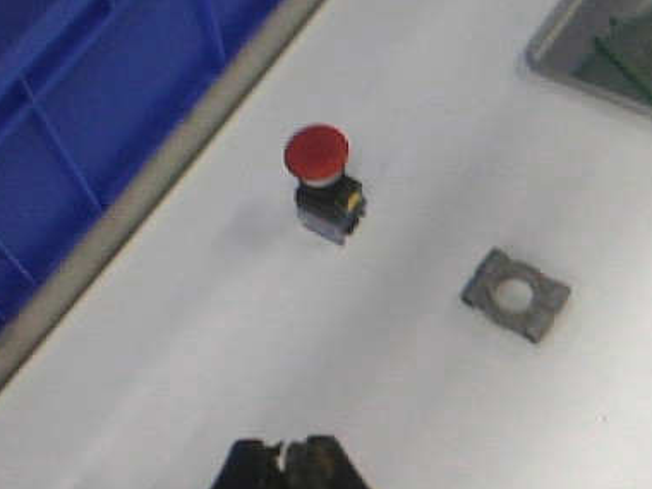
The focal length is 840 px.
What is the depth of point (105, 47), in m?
0.475
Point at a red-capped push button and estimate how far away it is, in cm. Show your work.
Position in the image: (316, 153)
Endpoints: (302, 182), (331, 125)
Size in the image = √((331 − 302)² + (182 − 125)²) = 64 px
Physical size ≈ 3.9 cm
Distance = focal length × physical size / size in the image = 840 × 3.9 / 64 = 51.2 cm
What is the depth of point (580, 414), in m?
0.464
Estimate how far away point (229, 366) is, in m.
0.524
